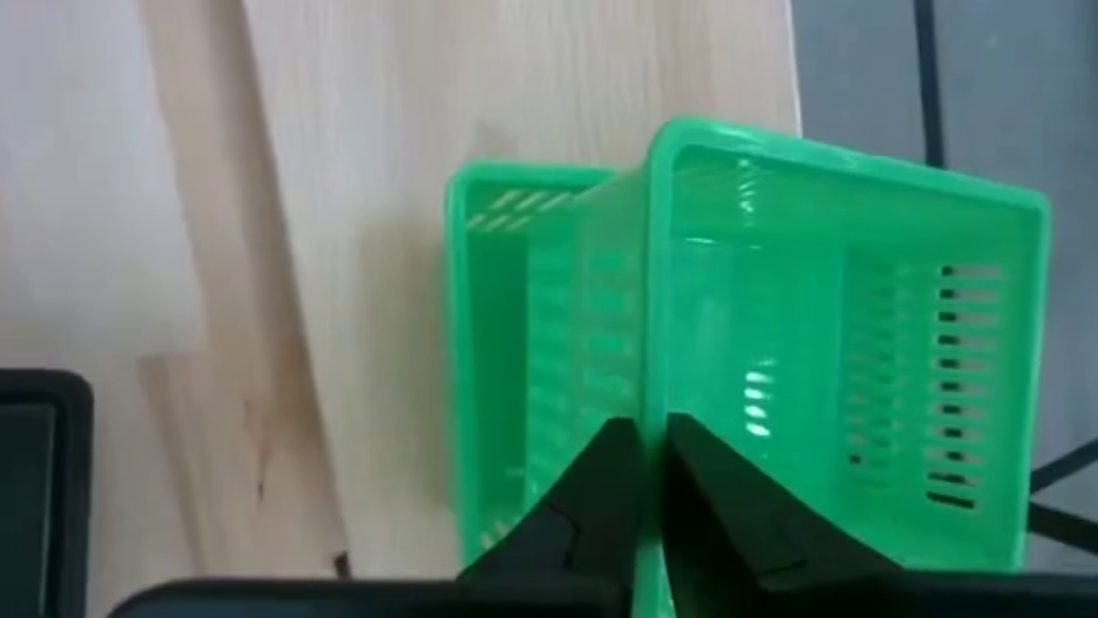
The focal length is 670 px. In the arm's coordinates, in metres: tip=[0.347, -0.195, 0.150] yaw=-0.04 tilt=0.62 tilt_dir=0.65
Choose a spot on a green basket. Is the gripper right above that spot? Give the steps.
Green basket: pixel (778, 284)
Where the gripper would land: (435, 397)
Gap right in the image ~ 0.089 m
Gap up in the image ~ 0.035 m
Image right, in the arm's axes = (cos(yaw), sin(yaw)) = (cos(-0.04), sin(-0.04)) = (0.999, -0.040)
Image up, in the arm's axes = (-sin(yaw), cos(yaw)) = (0.040, 0.999)
Move = gap right * image right + gap up * image up = 0.089 * (0.999, -0.040) + 0.035 * (0.040, 0.999) = (0.090, 0.031) m
Target = tip + move = (0.347, -0.195) + (0.090, 0.031) = (0.437, -0.164) m
Distance to move = sqrt(0.090**2 + 0.031**2) = 0.095 m
Lined up (within 0.02 m)? 0.095 >= 0.02, so no
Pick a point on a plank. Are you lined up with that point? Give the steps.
Plank: pixel (440, 62)
Where the gripper would land: (435, 397)
Gap right in the image ~ 0.001 m
Gap up in the image ~ 0.103 m
Image right, in the arm's axes = (cos(yaw), sin(yaw)) = (cos(-0.04), sin(-0.04)) = (0.999, -0.040)
Image up, in the arm's axes = (-sin(yaw), cos(yaw)) = (0.040, 0.999)
Move = gap right * image right + gap up * image up = 0.001 * (0.999, -0.040) + 0.103 * (0.040, 0.999) = (0.005, 0.103) m
Target = tip + move = (0.347, -0.195) + (0.005, 0.103) = (0.352, -0.092) m
Distance to move = sqrt(0.005**2 + 0.103**2) = 0.103 m
Lined up (within 0.02 m)? 0.103 >= 0.02, so no
